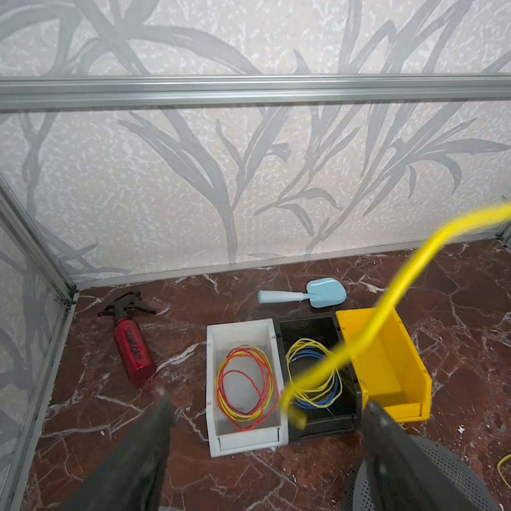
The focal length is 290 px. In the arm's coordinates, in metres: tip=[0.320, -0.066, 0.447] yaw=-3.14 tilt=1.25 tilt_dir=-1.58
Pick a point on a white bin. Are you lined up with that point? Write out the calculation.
White bin: pixel (229, 440)
Where the gripper would land, going straight down: below the image
Offset right in the image ≈ -0.034 m
Offset up in the image ≈ 0.092 m
Image right, in the arm's axes = (cos(yaw), sin(yaw)) = (cos(-3.14), sin(-3.14)) = (-1.000, -0.002)
Image up, in the arm's axes = (-sin(yaw), cos(yaw)) = (0.002, -1.000)
Move = offset right × image right + offset up × image up = -0.034 × (-1.000, -0.002) + 0.092 × (0.002, -1.000) = (0.034, -0.092) m
New position = tip + move = (0.320, -0.066) + (0.034, -0.092) = (0.354, -0.158) m
Length of the move = √(0.034² + (-0.092)²) = 0.098 m
Lined up (within 0.02 m)? 0.098 ≥ 0.02, so no
